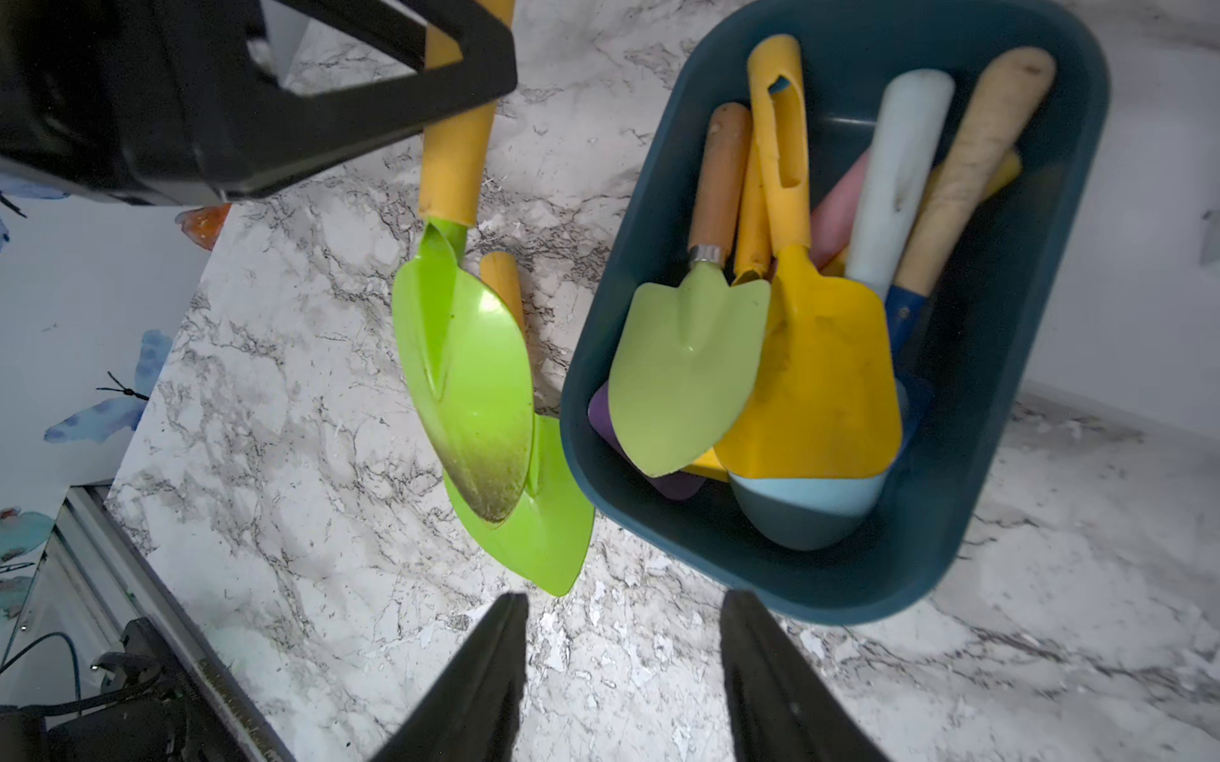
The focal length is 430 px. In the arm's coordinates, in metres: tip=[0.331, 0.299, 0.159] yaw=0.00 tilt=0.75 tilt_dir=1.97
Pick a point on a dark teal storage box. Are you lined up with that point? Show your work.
Dark teal storage box: pixel (849, 583)
Going straight down, the gripper lands at: (686, 558)
Error right in the picture ≈ 0.061 m
Error up in the picture ≈ -0.008 m
Picture right, in the arm's axes = (cos(yaw), sin(yaw)) = (cos(0.00), sin(0.00)) = (1.000, 0.000)
Picture up, in the arm's axes = (-sin(yaw), cos(yaw)) = (0.000, 1.000)
Move = error right · picture right + error up · picture up = 0.061 · (1.000, 0.000) + (-0.008) · (0.000, 1.000) = (0.061, -0.008) m
Target = tip + move = (0.331, 0.299) + (0.061, -0.008) = (0.392, 0.291) m
Length of the move = √(0.061² + (-0.008)²) = 0.062 m
Lined up (within 0.02 m)? 0.062 ≥ 0.02, so no
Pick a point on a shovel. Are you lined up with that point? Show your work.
Shovel: pixel (464, 355)
Going straight down, the gripper lands at: (686, 558)
Error right in the picture ≈ -0.069 m
Error up in the picture ≈ 0.069 m
Picture right, in the arm's axes = (cos(yaw), sin(yaw)) = (cos(0.00), sin(0.00)) = (1.000, 0.000)
Picture up, in the arm's axes = (-sin(yaw), cos(yaw)) = (0.000, 1.000)
Move = error right · picture right + error up · picture up = -0.069 · (1.000, 0.000) + 0.069 · (0.000, 1.000) = (-0.069, 0.069) m
Target = tip + move = (0.331, 0.299) + (-0.069, 0.069) = (0.262, 0.368) m
Length of the move = √((-0.069)² + 0.069²) = 0.098 m
Lined up (within 0.02 m)? 0.098 ≥ 0.02, so no
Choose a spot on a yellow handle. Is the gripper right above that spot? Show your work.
Yellow handle: pixel (777, 80)
Going straight down, the gripper lands at: (686, 558)
Error right in the picture ≈ 0.048 m
Error up in the picture ≈ 0.209 m
Picture right, in the arm's axes = (cos(yaw), sin(yaw)) = (cos(0.00), sin(0.00)) = (1.000, 0.000)
Picture up, in the arm's axes = (-sin(yaw), cos(yaw)) = (0.000, 1.000)
Move = error right · picture right + error up · picture up = 0.048 · (1.000, 0.000) + 0.209 · (0.000, 1.000) = (0.048, 0.209) m
Target = tip + move = (0.331, 0.299) + (0.048, 0.209) = (0.379, 0.508) m
Length of the move = √(0.048² + 0.209²) = 0.214 m
Lined up (within 0.02 m)? 0.214 ≥ 0.02, so no
